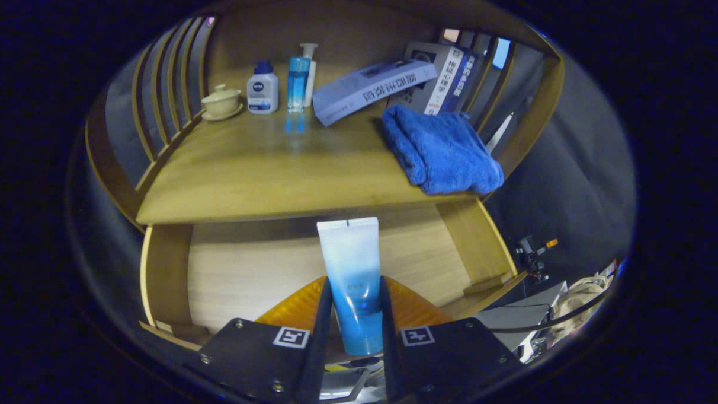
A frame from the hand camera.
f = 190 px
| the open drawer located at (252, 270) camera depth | 9 inches |
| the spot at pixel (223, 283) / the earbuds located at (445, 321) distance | Not in frame |
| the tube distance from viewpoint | 5 inches |
